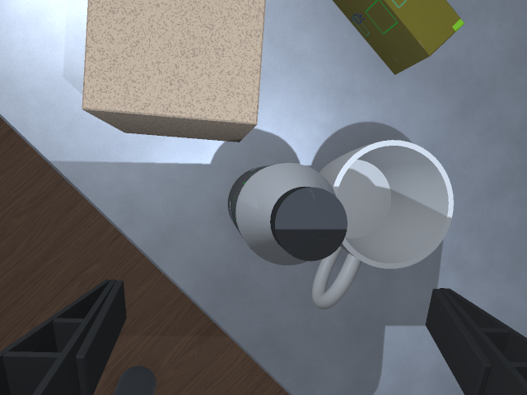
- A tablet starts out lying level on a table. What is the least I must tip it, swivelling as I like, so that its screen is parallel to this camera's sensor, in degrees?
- approximately 8°
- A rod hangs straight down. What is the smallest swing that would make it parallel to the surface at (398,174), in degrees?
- approximately 6°
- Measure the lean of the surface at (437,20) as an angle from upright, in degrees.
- approximately 90°
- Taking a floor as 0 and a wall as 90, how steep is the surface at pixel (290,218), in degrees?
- approximately 0°
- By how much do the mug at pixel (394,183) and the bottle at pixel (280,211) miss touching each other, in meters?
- approximately 0.005m
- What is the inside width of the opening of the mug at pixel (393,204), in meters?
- approximately 0.072m
